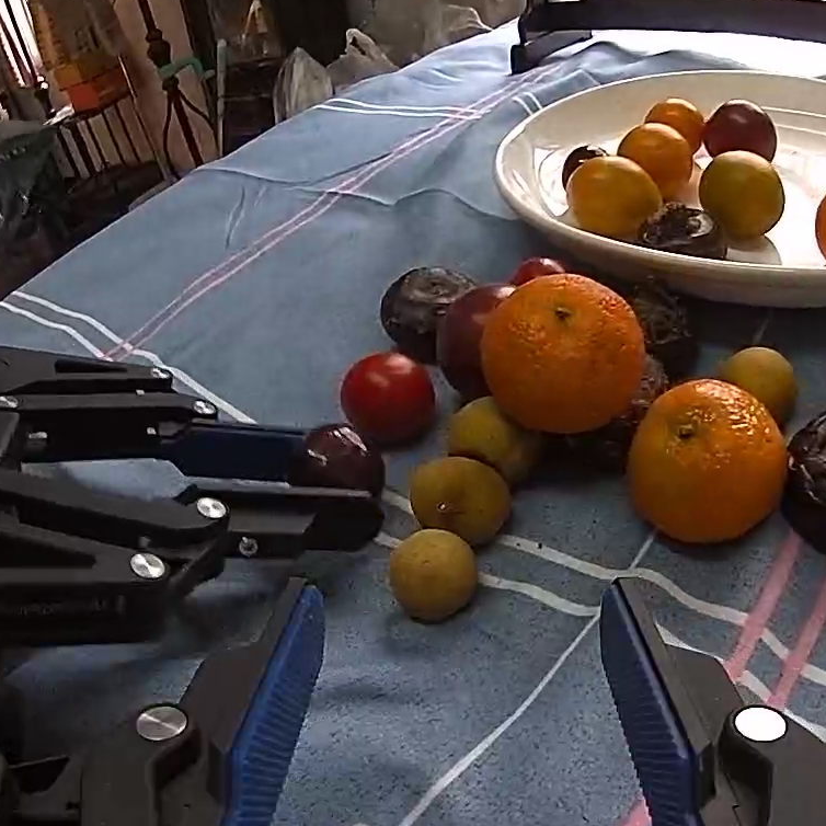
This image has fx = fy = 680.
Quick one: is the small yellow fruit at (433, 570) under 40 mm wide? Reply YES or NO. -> YES.
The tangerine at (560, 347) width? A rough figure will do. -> Roughly 43 mm.
